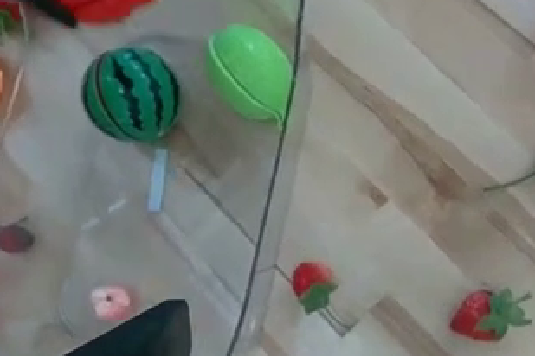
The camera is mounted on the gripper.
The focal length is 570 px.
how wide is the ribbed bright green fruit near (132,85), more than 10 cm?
Nope

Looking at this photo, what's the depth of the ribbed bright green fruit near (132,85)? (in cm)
Approx. 34.9 cm

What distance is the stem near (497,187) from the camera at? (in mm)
Approx. 373 mm

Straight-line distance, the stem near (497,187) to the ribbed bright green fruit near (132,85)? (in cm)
Approx. 24.3 cm

